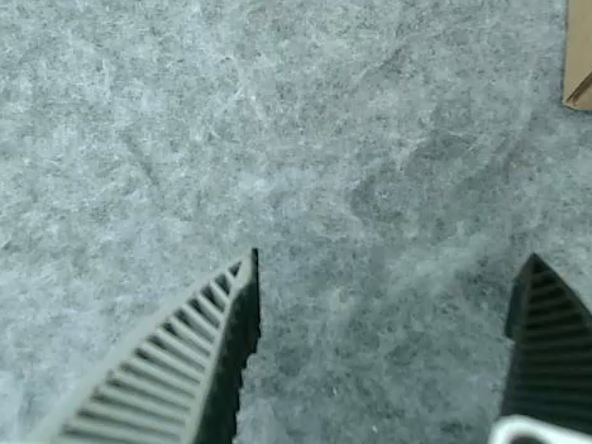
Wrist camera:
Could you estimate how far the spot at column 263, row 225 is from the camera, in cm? 16.3
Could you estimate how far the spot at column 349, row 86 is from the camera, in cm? 17.2
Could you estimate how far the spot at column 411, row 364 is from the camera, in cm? 15.0
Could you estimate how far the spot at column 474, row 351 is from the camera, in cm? 14.9
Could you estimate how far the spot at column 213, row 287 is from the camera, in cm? 11.7
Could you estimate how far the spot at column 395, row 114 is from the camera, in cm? 16.8
